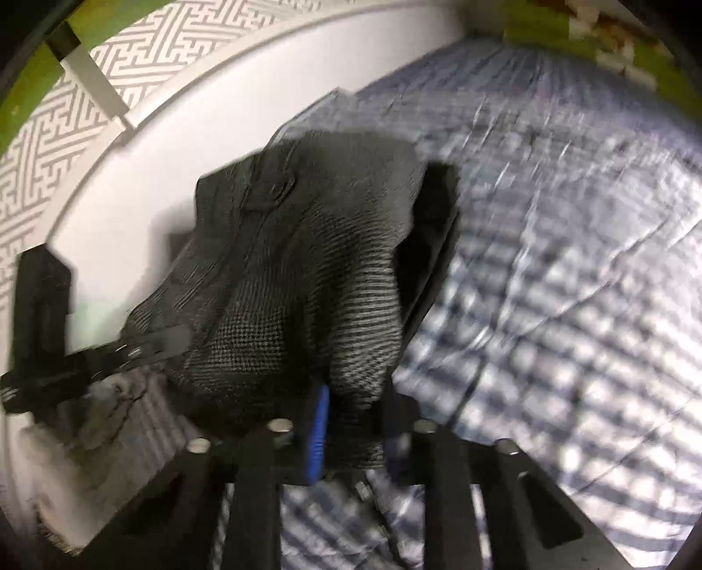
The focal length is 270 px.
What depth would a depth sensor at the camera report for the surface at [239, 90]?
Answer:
31cm
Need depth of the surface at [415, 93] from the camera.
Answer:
37cm
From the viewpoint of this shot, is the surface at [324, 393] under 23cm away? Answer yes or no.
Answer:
yes
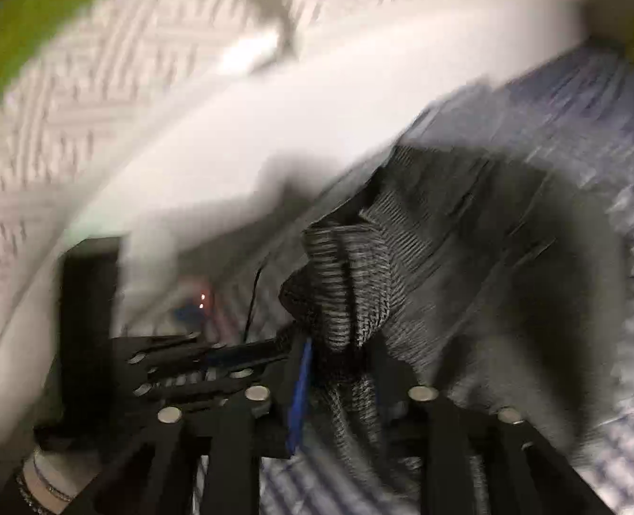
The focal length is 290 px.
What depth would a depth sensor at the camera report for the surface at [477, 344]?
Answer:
13cm
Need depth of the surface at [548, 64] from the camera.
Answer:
43cm
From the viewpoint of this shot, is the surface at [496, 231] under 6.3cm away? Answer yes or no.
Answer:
no
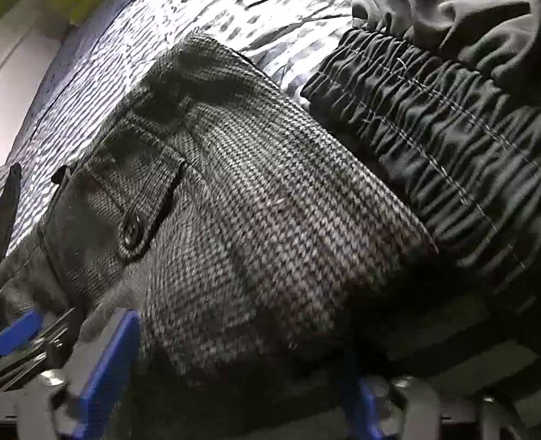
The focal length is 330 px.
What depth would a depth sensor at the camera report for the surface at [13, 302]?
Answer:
24cm
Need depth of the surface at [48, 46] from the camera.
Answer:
99cm
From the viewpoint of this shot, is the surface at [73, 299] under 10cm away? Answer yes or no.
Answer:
no
